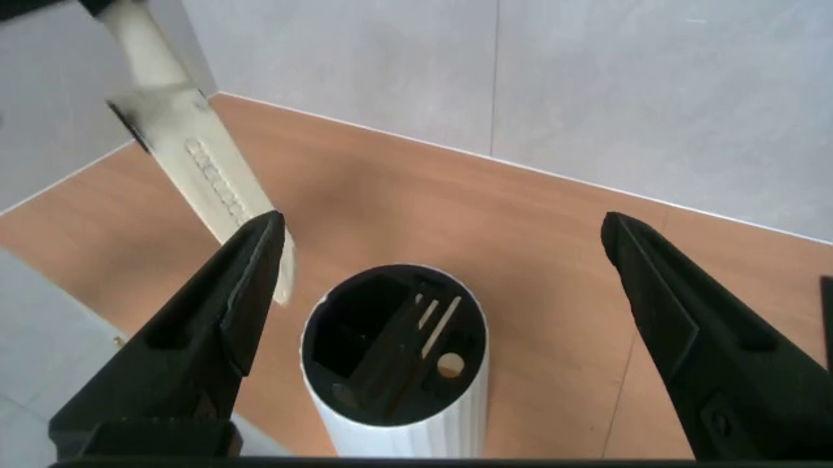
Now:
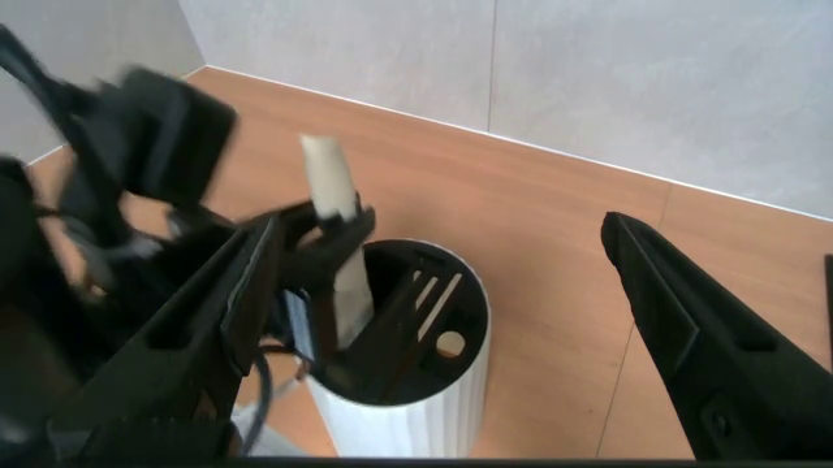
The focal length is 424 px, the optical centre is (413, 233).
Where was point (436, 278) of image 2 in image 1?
[437, 301]
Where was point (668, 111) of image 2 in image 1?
[663, 136]
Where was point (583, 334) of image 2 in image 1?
[584, 353]
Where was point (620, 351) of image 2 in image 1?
[620, 370]
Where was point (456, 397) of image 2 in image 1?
[456, 415]
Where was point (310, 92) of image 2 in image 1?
[319, 117]
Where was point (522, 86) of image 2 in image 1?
[523, 112]
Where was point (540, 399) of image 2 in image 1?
[542, 417]
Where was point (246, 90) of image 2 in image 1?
[258, 115]
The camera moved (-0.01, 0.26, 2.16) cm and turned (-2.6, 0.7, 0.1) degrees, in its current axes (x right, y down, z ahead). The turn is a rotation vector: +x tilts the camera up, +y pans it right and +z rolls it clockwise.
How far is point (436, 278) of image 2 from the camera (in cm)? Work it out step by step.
In image 1: (437, 301)
Lens distortion: small
Without the rotation = (437, 301) rotated by (2.6, -0.7, -0.1) degrees = (432, 281)
Disparity in x = 432 − 436 = -4 px, too small to triangulate
Estimated depth ≈ 34.7 cm
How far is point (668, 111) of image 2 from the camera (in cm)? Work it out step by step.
In image 1: (663, 136)
Lens distortion: small
Without the rotation = (663, 136) rotated by (2.6, -0.7, -0.1) degrees = (659, 116)
Disparity in x = 659 − 668 = -9 px, too small to triangulate
Estimated depth ≈ 60.4 cm
